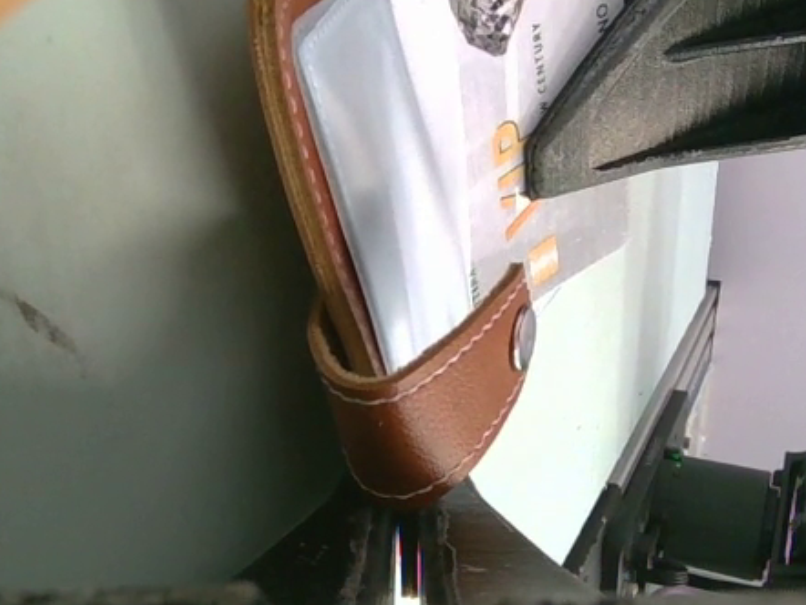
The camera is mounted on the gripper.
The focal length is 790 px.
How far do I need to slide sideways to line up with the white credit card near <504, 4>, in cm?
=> Right: 1.8 centimetres
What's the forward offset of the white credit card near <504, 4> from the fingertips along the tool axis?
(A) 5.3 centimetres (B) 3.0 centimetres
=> (A)
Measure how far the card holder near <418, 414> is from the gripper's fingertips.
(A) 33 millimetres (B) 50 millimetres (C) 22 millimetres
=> (B)
